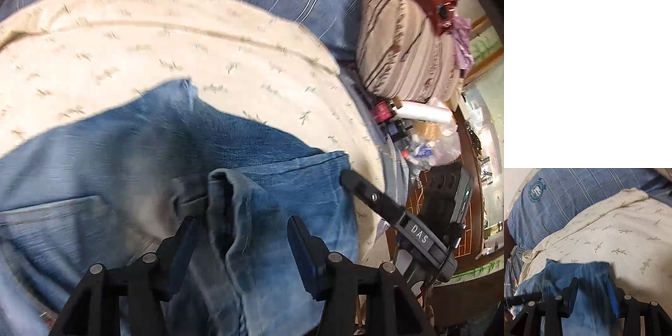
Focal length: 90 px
Q1. Is distance camera to the spot at pixel (575, 287) smaller than 7 inches? Return JSON.
A1. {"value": true}

Q2. the blue striped pillow @ (567, 190) further than 20 inches from cam
Return JSON.
A2. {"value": false}

Q3. Please compute the straight-line distance between the blue striped pillow @ (567, 190) and the spot at pixel (575, 287). Report lengths in inches. Return JSON.
A3. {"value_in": 18.0}

Q4. Under 6 inches from the camera, the spot at pixel (562, 298)? Return JSON.
A4. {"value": true}

